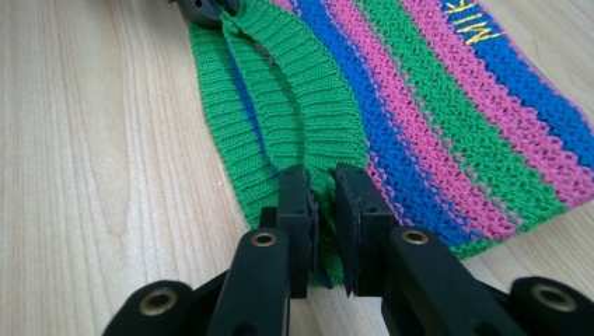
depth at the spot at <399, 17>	5.4 in
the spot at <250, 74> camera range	5.0 in
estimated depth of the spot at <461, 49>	4.9 in
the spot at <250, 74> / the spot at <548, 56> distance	6.8 in
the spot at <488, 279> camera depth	4.0 in
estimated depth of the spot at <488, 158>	3.9 in
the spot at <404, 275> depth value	2.4 in
